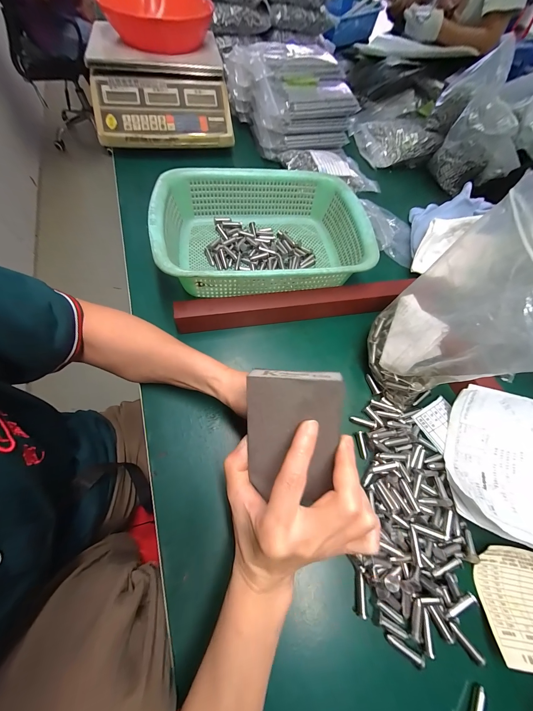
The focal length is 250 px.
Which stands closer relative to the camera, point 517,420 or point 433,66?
point 517,420

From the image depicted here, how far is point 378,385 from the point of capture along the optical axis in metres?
0.32

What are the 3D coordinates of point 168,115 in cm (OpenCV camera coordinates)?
(-18.8, -46.0, 47.6)

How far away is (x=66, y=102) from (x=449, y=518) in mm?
2586

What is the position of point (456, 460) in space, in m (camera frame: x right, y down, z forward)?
(0.214, 0.119, 0.280)

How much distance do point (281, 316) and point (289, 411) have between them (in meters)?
0.19

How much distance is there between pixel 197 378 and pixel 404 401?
24.4cm

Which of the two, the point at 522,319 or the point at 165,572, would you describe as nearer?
the point at 522,319

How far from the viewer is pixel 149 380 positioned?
0.941 feet

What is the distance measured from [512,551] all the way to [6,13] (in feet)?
7.27

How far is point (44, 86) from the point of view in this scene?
4.896ft

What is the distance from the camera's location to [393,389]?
30.5 centimetres

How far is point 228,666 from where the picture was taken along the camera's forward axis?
0.16m

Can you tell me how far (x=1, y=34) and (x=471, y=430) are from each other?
7.213 feet

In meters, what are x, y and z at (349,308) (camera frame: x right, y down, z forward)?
(0.123, -0.069, 0.368)

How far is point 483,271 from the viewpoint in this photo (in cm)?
21.1

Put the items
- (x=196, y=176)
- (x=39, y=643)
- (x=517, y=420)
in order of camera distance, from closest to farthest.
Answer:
(x=39, y=643), (x=517, y=420), (x=196, y=176)

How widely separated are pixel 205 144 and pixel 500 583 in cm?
79.1

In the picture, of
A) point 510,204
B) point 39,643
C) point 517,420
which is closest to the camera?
point 39,643

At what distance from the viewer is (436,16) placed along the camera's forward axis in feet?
2.58

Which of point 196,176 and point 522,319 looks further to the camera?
point 196,176

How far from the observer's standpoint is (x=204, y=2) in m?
0.48

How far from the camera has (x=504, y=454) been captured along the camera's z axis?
27.1 centimetres
